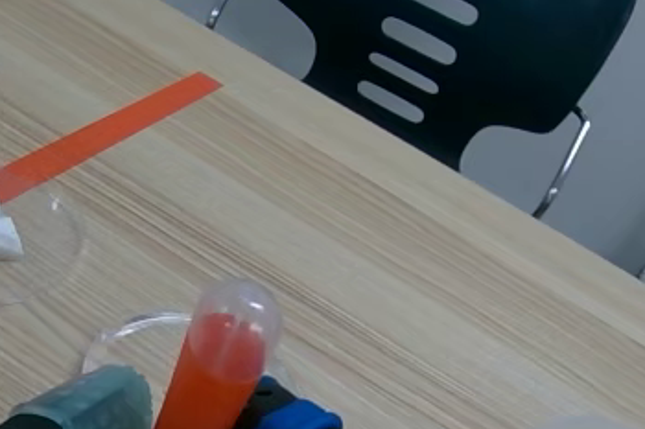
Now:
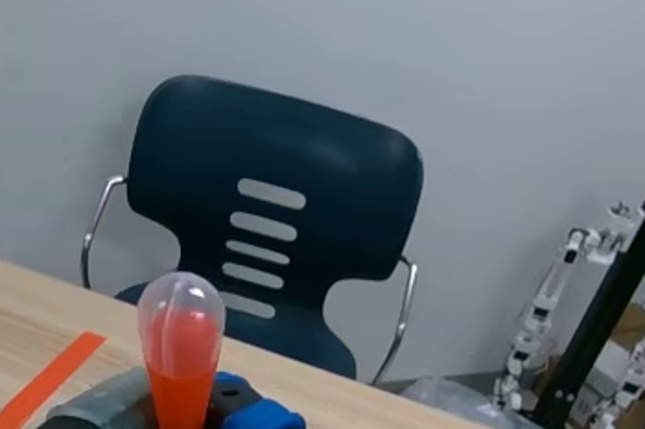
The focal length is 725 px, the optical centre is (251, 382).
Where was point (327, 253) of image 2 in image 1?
[484, 88]
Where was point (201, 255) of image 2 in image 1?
[337, 65]
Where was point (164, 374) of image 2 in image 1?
moved
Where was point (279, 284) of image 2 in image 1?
[418, 118]
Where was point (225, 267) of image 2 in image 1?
[361, 86]
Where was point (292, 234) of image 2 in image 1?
[449, 57]
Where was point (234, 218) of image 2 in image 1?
[387, 24]
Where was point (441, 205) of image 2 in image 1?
[621, 74]
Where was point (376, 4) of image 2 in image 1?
out of view
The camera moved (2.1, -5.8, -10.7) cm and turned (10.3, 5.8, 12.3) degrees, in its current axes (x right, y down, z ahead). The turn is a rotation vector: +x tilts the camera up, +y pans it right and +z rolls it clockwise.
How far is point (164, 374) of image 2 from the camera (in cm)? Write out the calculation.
Match in image 1: it moved, so can't triangulate
Estimated depth ~ 9.9 cm
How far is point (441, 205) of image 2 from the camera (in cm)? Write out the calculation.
Match in image 1: (621, 74)
Lens distortion: too large to triangulate
Estimated depth ~ 167.3 cm
